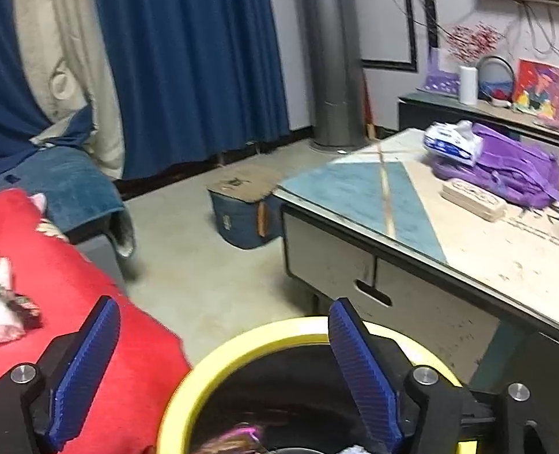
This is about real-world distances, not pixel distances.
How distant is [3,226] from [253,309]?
31.36 inches

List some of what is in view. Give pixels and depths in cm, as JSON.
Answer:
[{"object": "red floral cushion", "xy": [89, 285], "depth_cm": 34.7}, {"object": "low coffee table", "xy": [487, 249], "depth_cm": 58.0}, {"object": "white power strip", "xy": [472, 197], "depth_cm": 68.2}, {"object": "dark wrapper", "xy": [25, 311], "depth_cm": 27.4}, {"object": "purple bag", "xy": [510, 171], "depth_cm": 73.8}]

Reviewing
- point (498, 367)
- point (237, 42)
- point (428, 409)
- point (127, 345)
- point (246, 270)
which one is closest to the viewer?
point (428, 409)

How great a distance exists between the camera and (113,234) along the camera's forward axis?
43.18 inches

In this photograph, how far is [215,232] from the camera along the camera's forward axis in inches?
60.99

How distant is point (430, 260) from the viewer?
0.584 m

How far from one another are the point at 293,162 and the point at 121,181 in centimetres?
106.7

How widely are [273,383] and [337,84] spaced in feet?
6.913

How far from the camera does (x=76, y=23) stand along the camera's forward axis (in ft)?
4.231

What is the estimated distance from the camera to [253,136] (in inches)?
89.62

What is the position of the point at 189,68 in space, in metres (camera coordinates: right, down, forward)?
(-0.487, -0.900, 1.818)

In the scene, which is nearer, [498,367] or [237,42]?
[498,367]

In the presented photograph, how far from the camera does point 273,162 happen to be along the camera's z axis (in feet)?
7.327

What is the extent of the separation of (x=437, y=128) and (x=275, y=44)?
1.533m

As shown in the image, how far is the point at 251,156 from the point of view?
7.734 ft

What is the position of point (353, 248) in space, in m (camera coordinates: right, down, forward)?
(0.157, 0.044, 0.735)

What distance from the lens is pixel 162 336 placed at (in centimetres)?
30.9

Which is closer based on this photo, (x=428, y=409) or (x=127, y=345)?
(x=428, y=409)
